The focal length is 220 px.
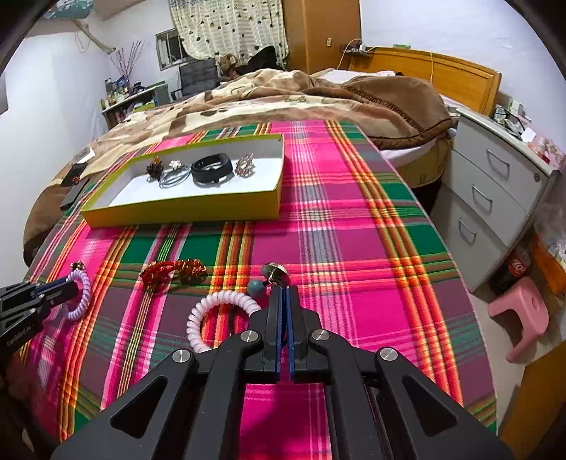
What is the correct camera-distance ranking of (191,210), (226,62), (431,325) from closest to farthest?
(431,325) → (191,210) → (226,62)

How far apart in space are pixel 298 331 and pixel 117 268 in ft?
0.644

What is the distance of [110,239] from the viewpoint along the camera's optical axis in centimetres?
20.6

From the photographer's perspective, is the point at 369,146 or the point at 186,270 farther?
the point at 369,146

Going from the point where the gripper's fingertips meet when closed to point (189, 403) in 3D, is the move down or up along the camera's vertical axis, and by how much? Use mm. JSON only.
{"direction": "down", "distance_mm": 17}

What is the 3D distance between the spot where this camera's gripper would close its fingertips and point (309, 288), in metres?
0.029

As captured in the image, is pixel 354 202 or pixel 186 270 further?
pixel 354 202

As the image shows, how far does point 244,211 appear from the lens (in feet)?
0.646

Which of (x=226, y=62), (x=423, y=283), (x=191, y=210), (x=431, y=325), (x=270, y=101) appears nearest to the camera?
(x=431, y=325)

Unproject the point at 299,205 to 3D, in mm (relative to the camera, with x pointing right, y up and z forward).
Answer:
(18, 33, 218)

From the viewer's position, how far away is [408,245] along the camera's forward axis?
17.0cm

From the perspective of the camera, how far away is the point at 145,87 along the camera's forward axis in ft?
5.629

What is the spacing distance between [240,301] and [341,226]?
11.1 centimetres

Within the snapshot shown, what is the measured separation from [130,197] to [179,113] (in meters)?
0.822

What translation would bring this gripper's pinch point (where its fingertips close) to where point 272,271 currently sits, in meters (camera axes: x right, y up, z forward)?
(-0.007, 0.015, 0.007)

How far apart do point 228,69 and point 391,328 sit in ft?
8.756

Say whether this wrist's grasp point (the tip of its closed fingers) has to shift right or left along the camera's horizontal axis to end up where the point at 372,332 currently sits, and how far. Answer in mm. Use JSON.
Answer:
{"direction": "right", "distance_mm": 58}

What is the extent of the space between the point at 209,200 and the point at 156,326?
0.385ft

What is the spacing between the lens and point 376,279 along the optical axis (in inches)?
5.95

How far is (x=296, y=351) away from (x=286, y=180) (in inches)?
8.30

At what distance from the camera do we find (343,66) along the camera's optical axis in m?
1.476

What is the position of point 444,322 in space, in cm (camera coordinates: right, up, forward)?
(11.8, -6.2, 11.7)

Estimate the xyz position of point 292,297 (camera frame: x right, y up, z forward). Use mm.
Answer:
(5, -30, 108)

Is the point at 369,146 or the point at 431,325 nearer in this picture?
the point at 431,325

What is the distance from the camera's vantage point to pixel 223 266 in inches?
6.71

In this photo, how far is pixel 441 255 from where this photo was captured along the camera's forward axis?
0.158 m

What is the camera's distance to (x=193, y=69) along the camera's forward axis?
1.773m
